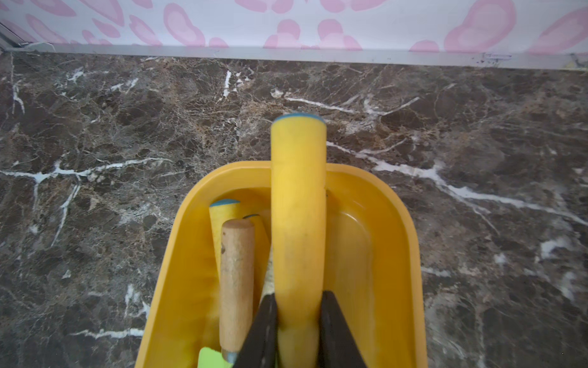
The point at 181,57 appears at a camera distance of 12 inches.
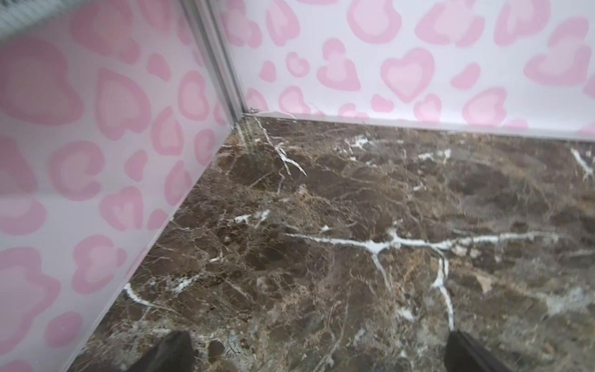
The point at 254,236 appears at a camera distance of 13 inches.
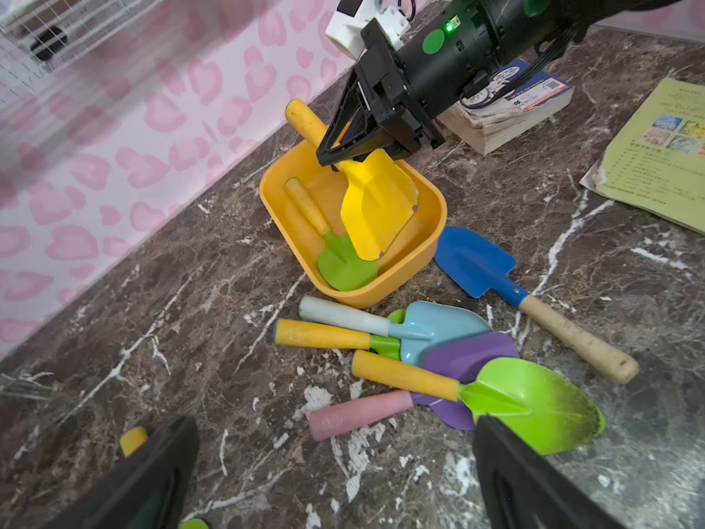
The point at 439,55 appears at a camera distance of 8 inches.
